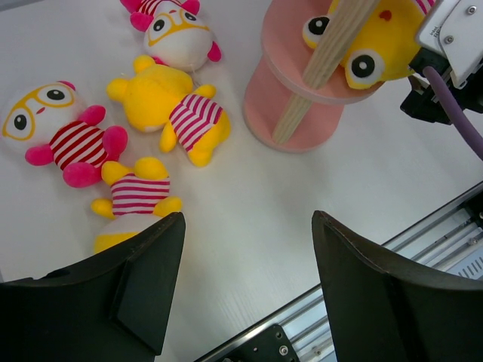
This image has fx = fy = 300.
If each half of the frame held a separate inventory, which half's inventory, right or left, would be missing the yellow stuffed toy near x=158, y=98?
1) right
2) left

1

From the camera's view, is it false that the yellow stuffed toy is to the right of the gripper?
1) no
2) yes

2

